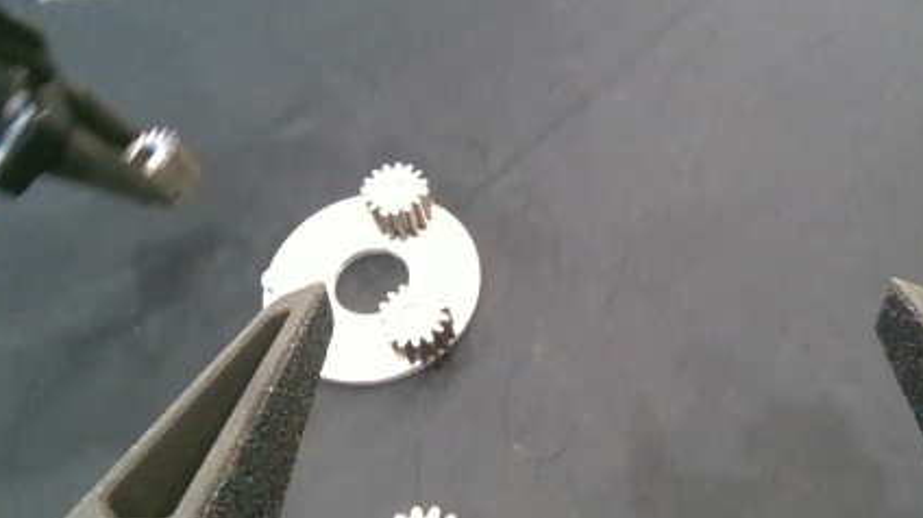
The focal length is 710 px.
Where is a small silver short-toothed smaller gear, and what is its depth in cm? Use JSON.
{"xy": [397, 186], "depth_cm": 45.3}
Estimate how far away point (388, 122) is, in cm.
52.4
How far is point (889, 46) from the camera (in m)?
0.53
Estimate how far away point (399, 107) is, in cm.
53.1
